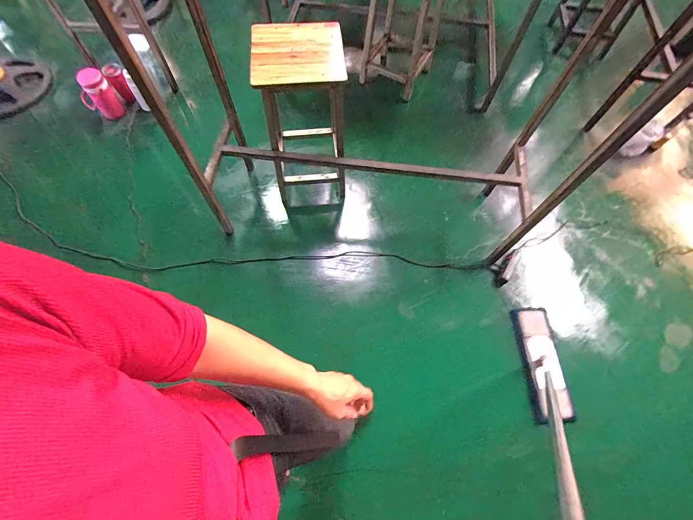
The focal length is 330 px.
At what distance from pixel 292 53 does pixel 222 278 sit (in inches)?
35.36

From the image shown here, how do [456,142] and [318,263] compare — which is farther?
[456,142]

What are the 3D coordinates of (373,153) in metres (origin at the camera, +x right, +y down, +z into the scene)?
(0.166, -0.646, 2.015)

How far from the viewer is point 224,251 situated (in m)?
1.516

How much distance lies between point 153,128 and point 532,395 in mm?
1977

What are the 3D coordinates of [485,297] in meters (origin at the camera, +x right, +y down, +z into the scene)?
(0.586, 0.159, 1.405)

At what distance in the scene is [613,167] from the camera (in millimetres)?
1710

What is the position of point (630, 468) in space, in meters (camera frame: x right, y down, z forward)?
(1.008, 0.740, 1.185)

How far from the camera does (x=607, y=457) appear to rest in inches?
47.94

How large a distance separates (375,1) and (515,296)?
1.480 metres

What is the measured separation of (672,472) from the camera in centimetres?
116.3

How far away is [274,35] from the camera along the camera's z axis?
1081mm

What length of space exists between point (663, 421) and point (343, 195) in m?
1.533

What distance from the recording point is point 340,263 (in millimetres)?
1465

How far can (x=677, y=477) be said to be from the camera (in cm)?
115.4

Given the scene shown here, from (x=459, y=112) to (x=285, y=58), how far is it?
113.4cm

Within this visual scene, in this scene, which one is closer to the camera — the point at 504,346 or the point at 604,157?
the point at 604,157

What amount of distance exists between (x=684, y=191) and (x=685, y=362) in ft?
2.890

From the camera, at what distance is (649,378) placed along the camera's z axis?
129.4cm

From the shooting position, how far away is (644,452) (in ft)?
3.917

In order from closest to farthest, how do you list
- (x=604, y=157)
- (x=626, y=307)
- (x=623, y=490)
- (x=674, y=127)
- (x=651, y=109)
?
1. (x=651, y=109)
2. (x=604, y=157)
3. (x=623, y=490)
4. (x=626, y=307)
5. (x=674, y=127)

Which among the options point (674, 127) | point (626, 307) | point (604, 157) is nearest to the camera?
point (604, 157)

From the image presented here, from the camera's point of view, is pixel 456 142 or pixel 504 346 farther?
pixel 456 142
